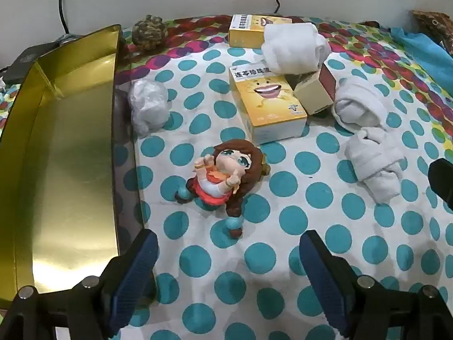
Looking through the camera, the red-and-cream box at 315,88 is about 20.1cm away.
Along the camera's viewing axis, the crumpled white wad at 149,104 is 21.5cm out.
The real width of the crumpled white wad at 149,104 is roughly 3.7cm.
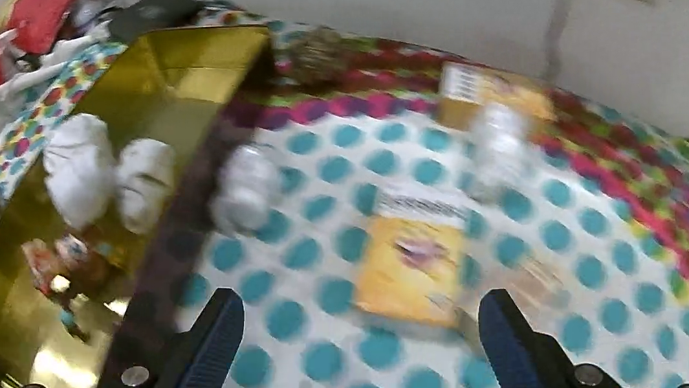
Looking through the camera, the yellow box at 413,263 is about 20.8cm away.
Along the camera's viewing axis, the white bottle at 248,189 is 24.0cm out.
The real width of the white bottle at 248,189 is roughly 4.1cm.
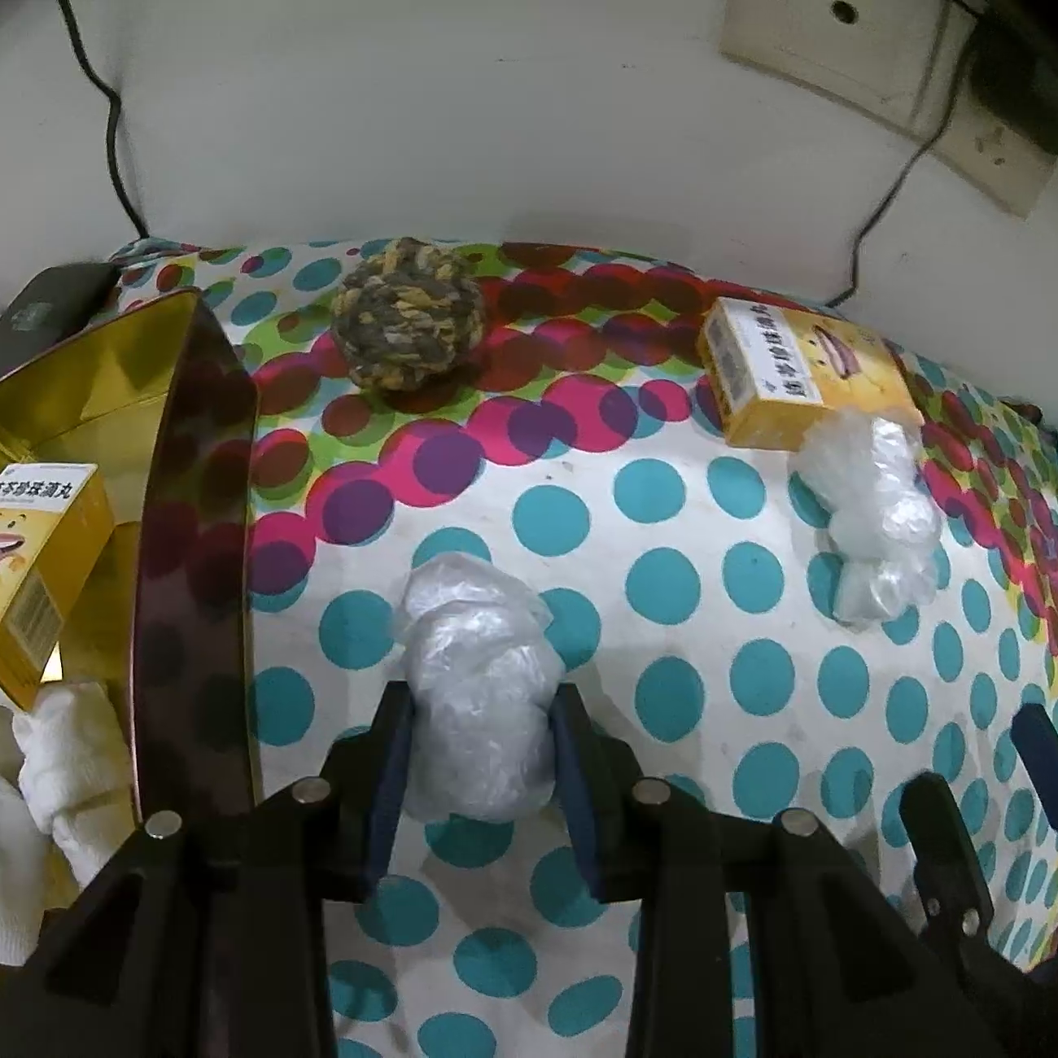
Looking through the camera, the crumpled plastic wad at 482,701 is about 10.8cm away.
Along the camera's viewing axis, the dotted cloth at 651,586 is 14.7cm out.
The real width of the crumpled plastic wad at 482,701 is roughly 3.5cm.
